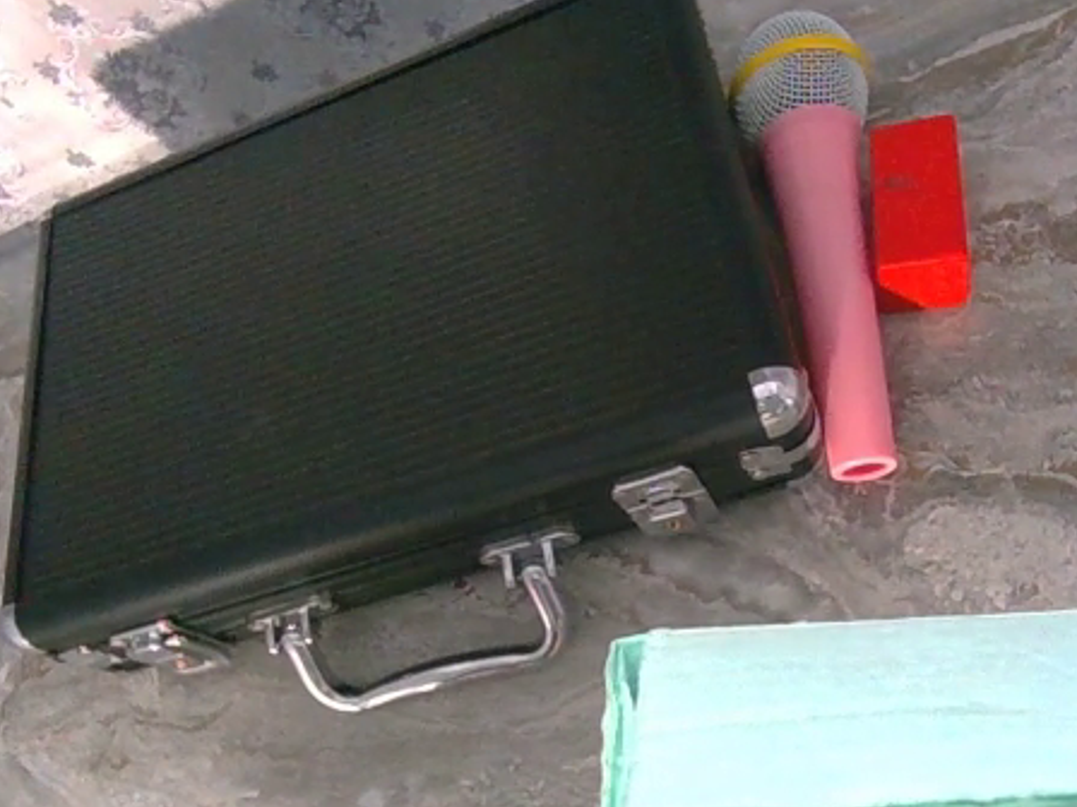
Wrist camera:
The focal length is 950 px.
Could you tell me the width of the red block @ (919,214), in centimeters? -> 3.0
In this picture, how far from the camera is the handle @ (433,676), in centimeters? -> 33.8
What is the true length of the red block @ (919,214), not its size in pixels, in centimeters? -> 6.5
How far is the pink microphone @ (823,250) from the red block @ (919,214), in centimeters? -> 3.4
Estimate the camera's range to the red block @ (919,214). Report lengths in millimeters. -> 316
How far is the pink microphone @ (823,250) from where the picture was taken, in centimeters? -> 32.2
